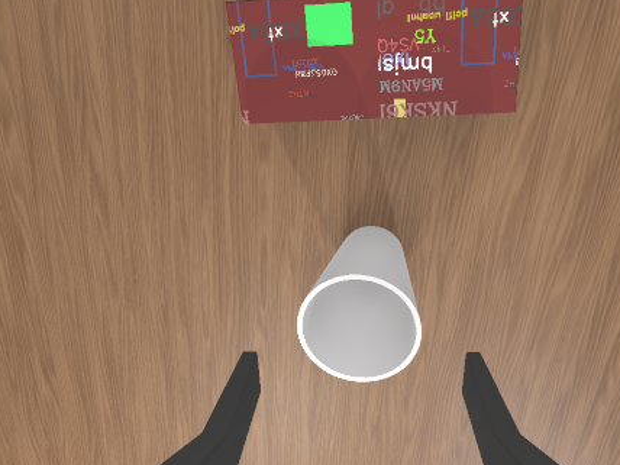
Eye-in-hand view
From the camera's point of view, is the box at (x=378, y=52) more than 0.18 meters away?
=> Yes.
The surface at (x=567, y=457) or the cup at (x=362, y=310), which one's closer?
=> The cup at (x=362, y=310), by the look of it.
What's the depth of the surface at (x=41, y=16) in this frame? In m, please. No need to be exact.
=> About 0.33 meters.
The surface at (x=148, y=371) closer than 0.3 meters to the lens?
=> No.
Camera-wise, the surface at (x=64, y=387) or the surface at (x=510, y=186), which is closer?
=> The surface at (x=510, y=186), by the look of it.
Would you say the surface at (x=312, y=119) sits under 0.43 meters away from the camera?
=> Yes.
